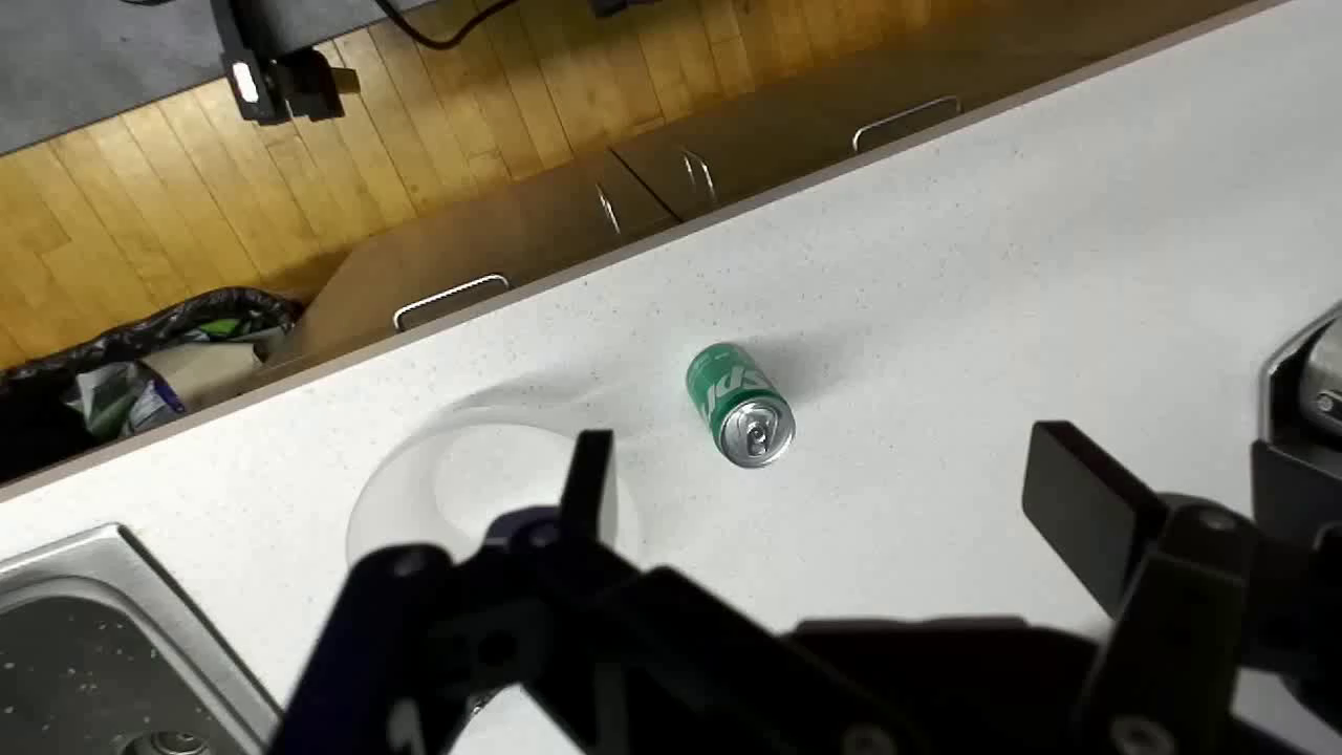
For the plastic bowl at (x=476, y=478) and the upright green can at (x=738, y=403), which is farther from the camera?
the plastic bowl
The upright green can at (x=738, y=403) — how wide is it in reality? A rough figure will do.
approx. 0.06 m
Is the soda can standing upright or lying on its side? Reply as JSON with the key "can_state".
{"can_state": "upright"}
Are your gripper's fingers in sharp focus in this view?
No, the fingers close to the camera look blurry.
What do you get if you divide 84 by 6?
Dividing 84 by 6 gives 14.
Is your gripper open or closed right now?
It's open
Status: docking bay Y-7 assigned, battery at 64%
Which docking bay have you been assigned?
Y-7
